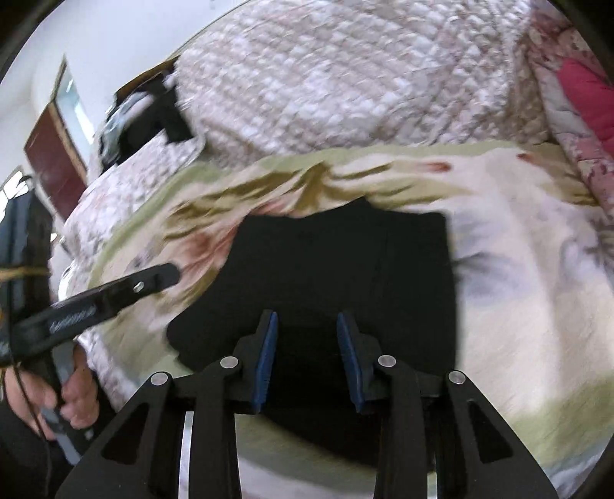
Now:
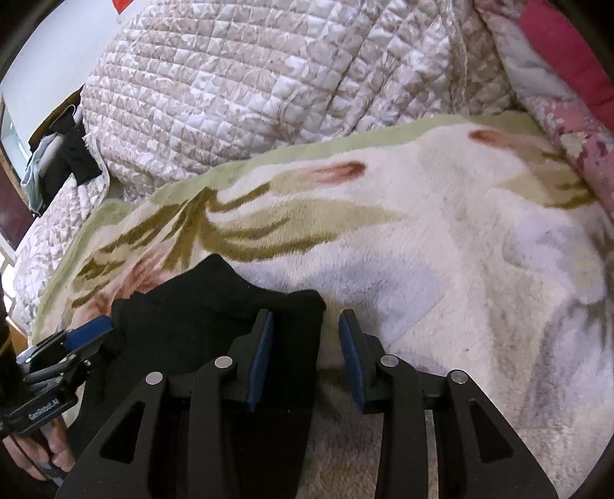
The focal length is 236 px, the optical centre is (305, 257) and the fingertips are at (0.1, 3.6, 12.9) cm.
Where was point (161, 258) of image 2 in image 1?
[288, 205]
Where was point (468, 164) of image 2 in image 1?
[517, 172]
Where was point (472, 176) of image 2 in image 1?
[520, 179]
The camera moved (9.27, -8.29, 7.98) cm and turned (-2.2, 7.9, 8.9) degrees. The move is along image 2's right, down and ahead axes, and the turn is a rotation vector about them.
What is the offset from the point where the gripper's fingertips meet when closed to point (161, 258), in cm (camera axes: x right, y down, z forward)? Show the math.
Match in image 1: (288, 205)
Lens distortion: too large to triangulate
Depth by eye: about 25.2 cm
Right of the camera: about -17.8 cm
Down from the camera: about 0.2 cm
Offset = (right, down, depth) - fingertips = (-17.8, 0.2, 25.2) - (0.1, 3.6, 12.9) = (-17.9, -3.4, 12.3) cm
If I closed now, would that point be between the fingertips? no
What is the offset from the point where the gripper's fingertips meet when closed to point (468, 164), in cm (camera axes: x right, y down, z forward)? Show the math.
Match in image 1: (517, 172)
Lens distortion: too large to triangulate
Depth by eye: about 15.3 cm
Right of the camera: about 13.7 cm
Down from the camera: about -7.8 cm
Offset = (right, down, depth) - fingertips = (13.7, -7.8, 15.3) - (0.1, 3.6, 12.9) = (13.6, -11.4, 2.4) cm
If I closed now, would that point be between the fingertips? no
